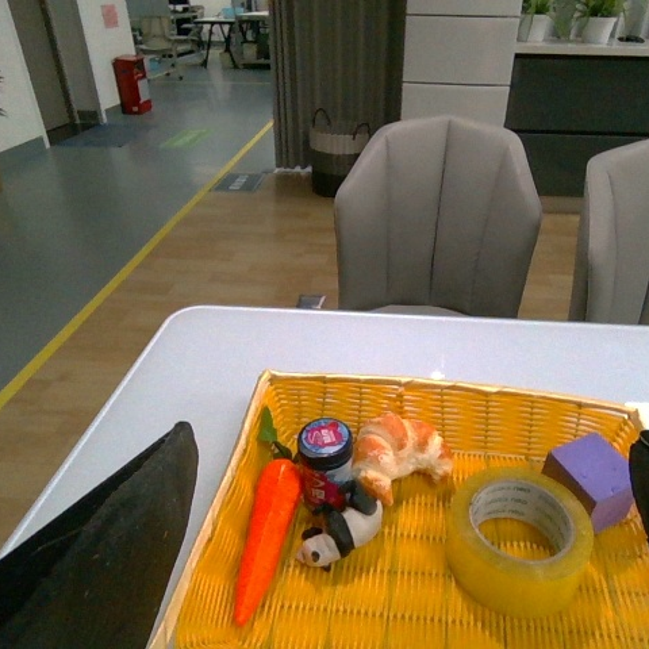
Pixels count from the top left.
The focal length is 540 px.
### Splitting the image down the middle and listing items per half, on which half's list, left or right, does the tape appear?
right

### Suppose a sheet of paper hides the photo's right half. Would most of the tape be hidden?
yes

